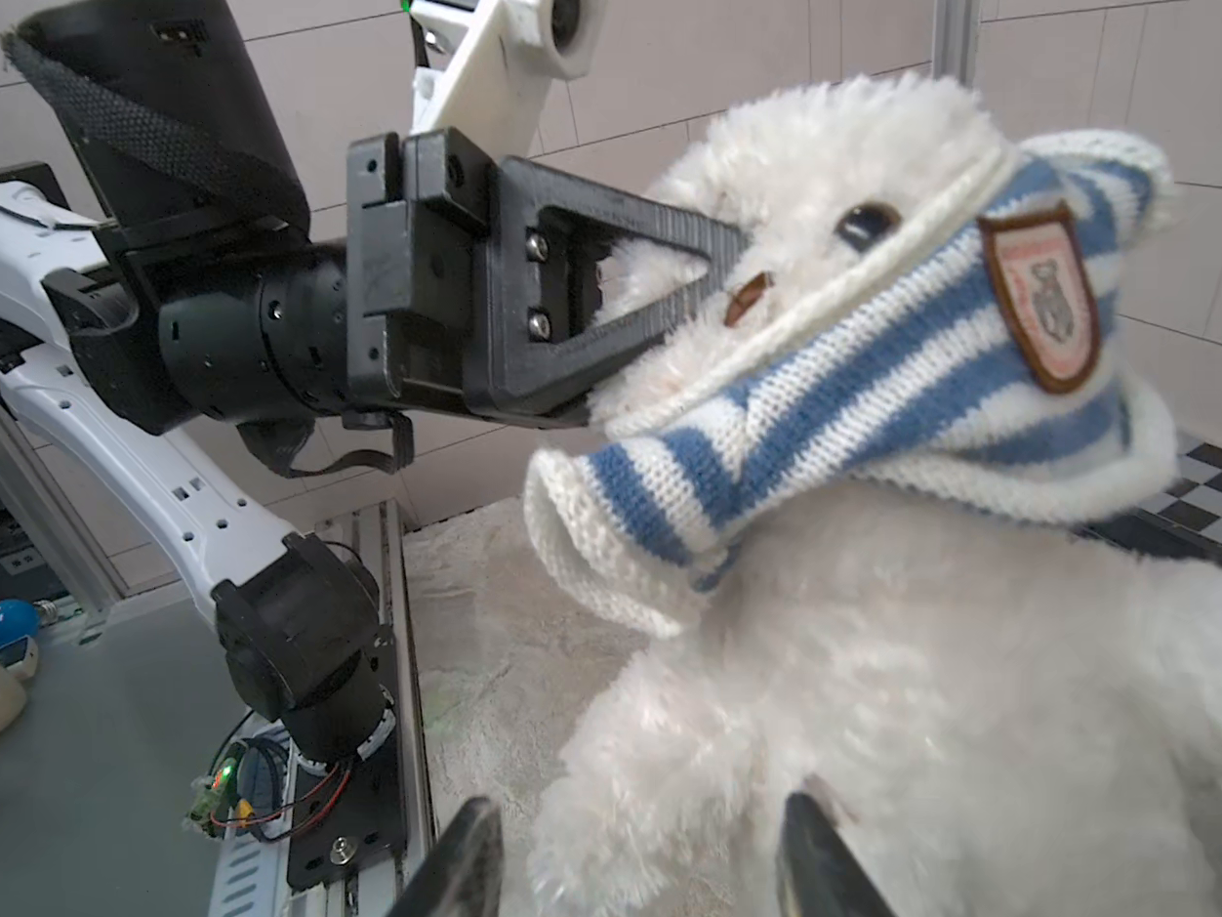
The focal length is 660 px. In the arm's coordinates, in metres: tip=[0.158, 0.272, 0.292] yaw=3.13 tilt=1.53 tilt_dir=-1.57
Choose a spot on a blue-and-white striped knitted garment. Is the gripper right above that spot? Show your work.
Blue-and-white striped knitted garment: pixel (909, 399)
Where the gripper would land: below the image
Error right in the image ≈ 0.059 m
Error up in the image ≈ 0.053 m
Image right, in the arm's axes = (cos(yaw), sin(yaw)) = (cos(3.13), sin(3.13)) = (-1.000, 0.012)
Image up, in the arm's axes = (-sin(yaw), cos(yaw)) = (-0.012, -1.000)
Move = error right × image right + error up × image up = 0.059 × (-1.000, 0.012) + 0.053 × (-0.012, -1.000) = (-0.060, -0.052) m
Goal = tip + move = (0.158, 0.272) + (-0.060, -0.052) = (0.098, 0.220) m
Length of the move = √((-0.060)² + (-0.052)²) = 0.079 m
Lined up (within 0.02 m)? 0.079 ≥ 0.02, so no
